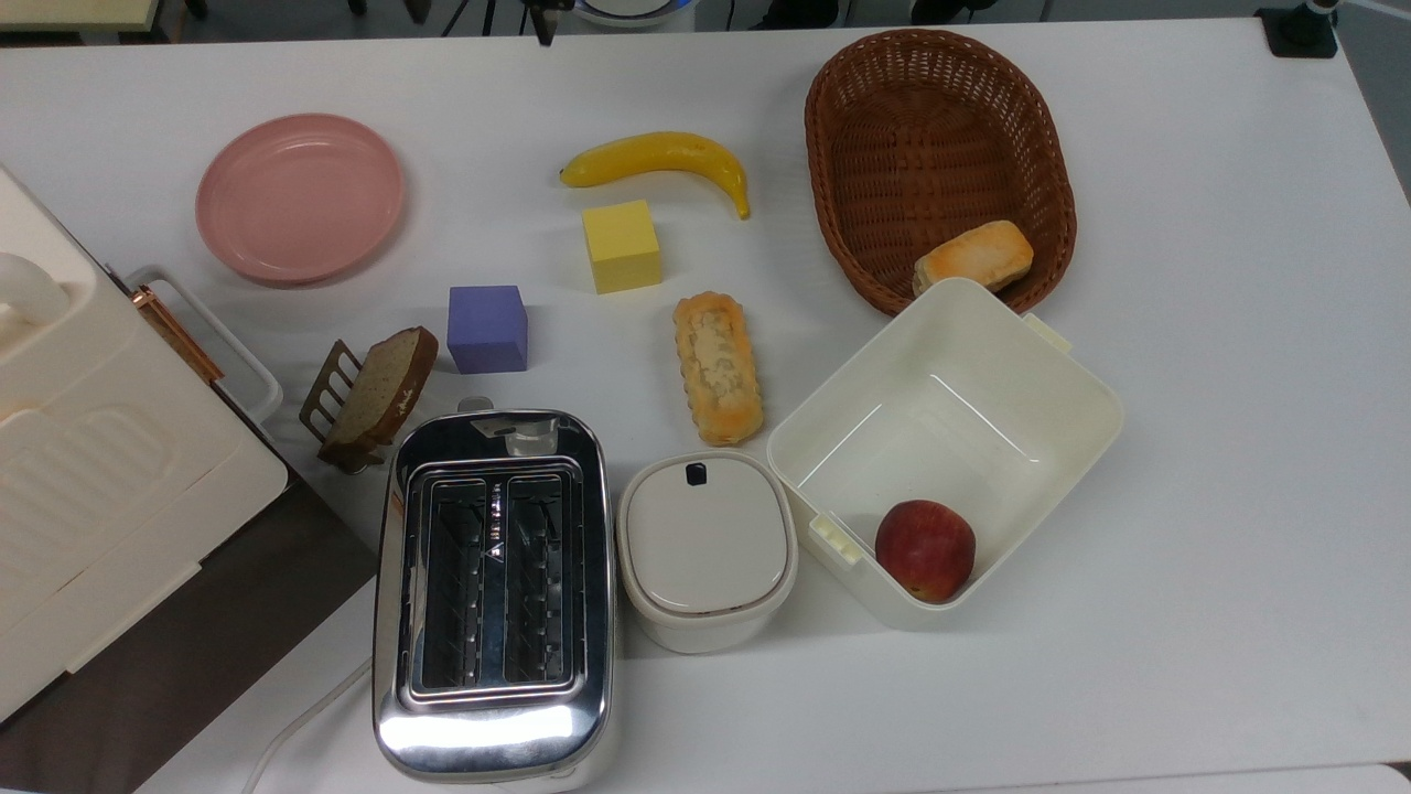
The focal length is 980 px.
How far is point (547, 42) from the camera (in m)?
0.681
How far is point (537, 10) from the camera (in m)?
0.643
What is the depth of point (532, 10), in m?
0.645
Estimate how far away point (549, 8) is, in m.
0.648
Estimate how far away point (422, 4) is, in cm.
68.7
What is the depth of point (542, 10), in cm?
64.3
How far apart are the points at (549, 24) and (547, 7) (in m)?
0.019
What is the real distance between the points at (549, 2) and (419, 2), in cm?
10.6
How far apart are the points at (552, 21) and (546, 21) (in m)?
0.005
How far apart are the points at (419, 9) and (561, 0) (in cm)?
12.1
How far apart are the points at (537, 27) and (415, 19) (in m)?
0.094
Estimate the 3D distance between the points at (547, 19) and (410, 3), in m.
0.098
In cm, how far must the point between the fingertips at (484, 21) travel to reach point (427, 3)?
4.3
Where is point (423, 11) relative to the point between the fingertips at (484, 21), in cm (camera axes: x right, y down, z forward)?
-4.2, -0.7, -0.1
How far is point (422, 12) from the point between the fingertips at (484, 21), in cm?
4.4
